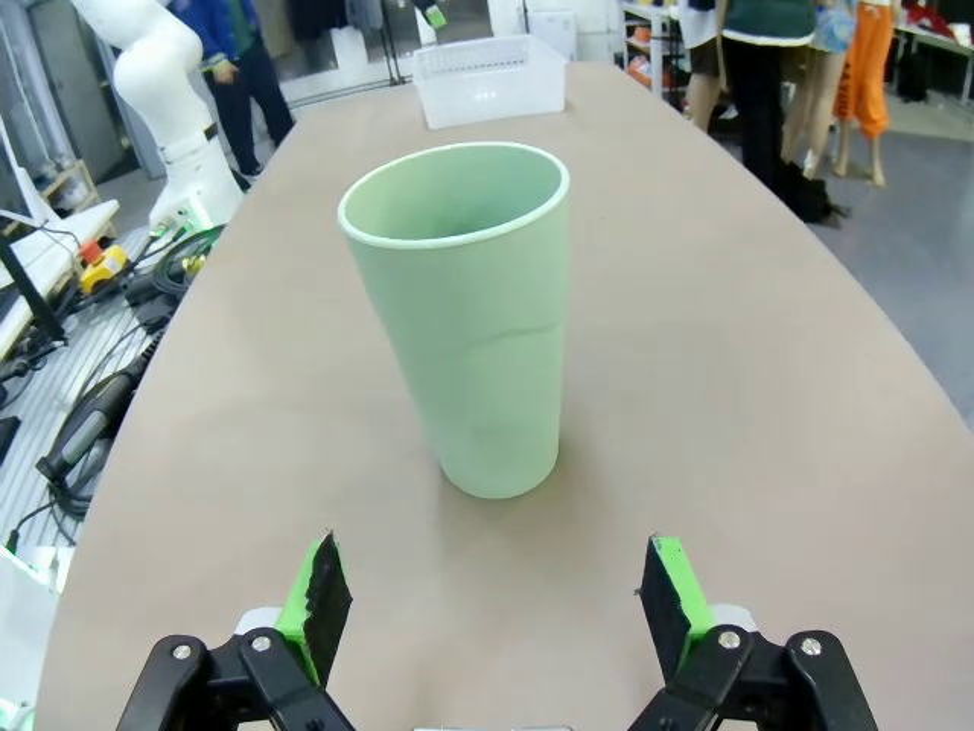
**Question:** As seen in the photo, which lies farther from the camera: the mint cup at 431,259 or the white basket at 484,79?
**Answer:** the white basket

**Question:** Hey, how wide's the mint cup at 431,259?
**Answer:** about 7.3 cm

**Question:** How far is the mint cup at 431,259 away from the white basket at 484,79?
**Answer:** about 61.1 cm

